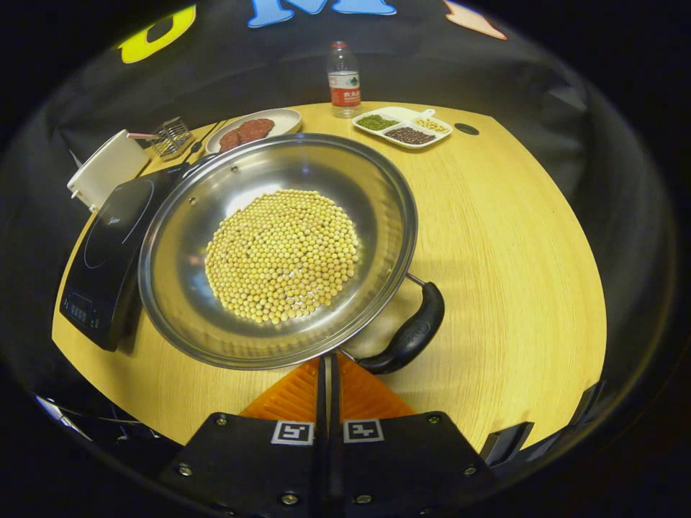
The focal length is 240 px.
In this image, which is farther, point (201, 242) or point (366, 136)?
point (366, 136)

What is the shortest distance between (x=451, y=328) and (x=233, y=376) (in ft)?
0.68

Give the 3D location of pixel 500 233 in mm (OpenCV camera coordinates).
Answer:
(193, -37, 237)

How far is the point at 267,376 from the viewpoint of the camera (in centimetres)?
17.0

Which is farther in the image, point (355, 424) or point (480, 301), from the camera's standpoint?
point (480, 301)

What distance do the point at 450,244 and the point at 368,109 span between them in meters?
0.42

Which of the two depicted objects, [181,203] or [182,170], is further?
[182,170]

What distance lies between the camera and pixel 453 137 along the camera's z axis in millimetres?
346

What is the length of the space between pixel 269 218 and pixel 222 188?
79mm

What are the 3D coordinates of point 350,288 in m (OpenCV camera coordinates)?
(0.004, 0.027, 0.188)

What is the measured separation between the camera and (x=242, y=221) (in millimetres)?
234

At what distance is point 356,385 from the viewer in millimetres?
105

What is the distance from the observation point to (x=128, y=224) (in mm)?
217

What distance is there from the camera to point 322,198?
0.778 ft

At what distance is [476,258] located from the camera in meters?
0.22

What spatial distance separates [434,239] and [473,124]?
399 millimetres

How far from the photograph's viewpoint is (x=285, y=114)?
410 mm

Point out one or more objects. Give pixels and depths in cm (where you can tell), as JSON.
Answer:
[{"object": "water bottle", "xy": [342, 79]}, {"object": "steel pot", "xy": [186, 288]}, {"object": "black induction cooktop", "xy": [110, 244]}, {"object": "white toaster", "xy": [106, 170]}, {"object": "wooden table", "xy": [510, 238], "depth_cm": 23.3}, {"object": "small wire rack", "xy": [172, 137]}]
